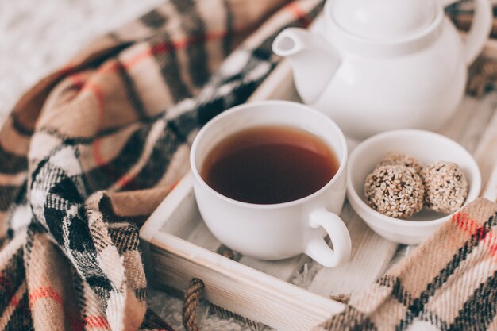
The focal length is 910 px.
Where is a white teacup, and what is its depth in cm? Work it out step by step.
Position in the image: (279, 217)
Endpoints: (226, 110), (325, 266)
Span in pixels = √((325 - 226)² + (266 - 110)²) = 185 px
Physical span ≈ 11.5 cm
Distance = focal length · physical span / span in pixels = 910 · 11.5 / 185 = 56.6 cm
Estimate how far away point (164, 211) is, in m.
0.600
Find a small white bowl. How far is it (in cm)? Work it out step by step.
Position in the image: (426, 156)
Endpoints: (353, 207), (463, 148)
Span in pixels = √((463 - 353)² + (207 - 148)²) = 125 px
Physical span ≈ 8.5 cm
Distance = focal length · physical span / span in pixels = 910 · 8.5 / 125 = 61.9 cm
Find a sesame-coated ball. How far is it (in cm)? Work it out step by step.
Position in the image: (394, 190)
Endpoints: (365, 182), (422, 199)
Span in pixels = √((422 - 365)² + (199 - 182)²) = 59 px
Physical span ≈ 3.9 cm
Distance = focal length · physical span / span in pixels = 910 · 3.9 / 59 = 60.2 cm
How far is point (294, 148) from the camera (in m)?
0.630
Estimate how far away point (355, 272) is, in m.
0.591
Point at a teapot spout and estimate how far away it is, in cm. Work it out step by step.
Position in the image: (308, 61)
Endpoints: (289, 28), (324, 90)
Span in pixels = √((324 - 289)² + (90 - 28)²) = 71 px
Physical span ≈ 4.9 cm
Distance = focal length · physical span / span in pixels = 910 · 4.9 / 71 = 62.8 cm
